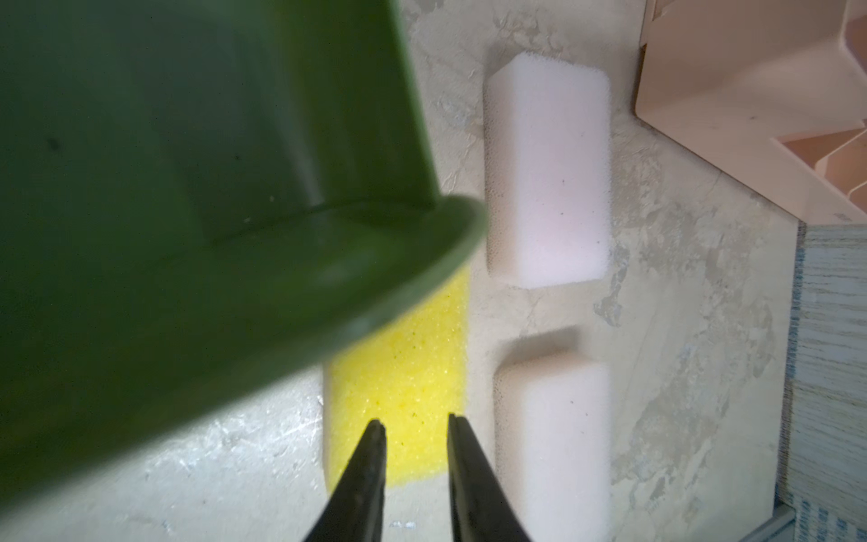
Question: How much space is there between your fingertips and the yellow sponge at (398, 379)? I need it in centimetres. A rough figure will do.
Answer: 4 centimetres

